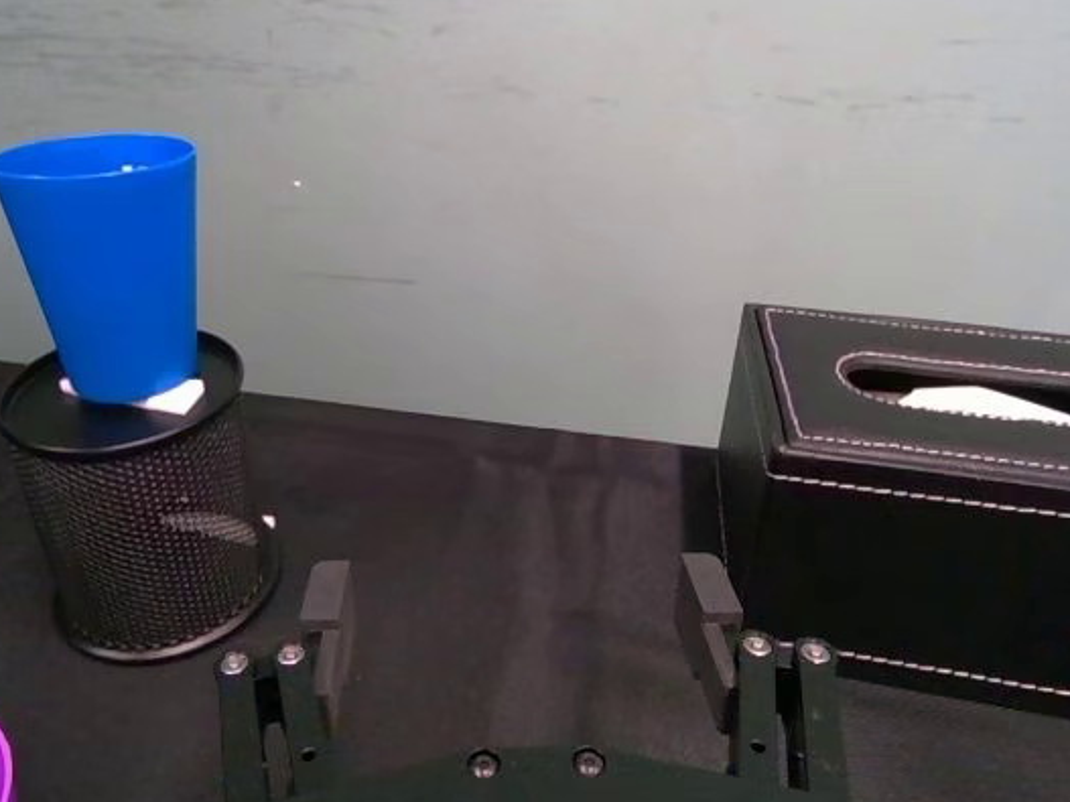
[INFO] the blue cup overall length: 92 millimetres
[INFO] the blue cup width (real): 50 millimetres
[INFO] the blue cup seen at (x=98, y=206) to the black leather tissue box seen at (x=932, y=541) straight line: 284 millimetres
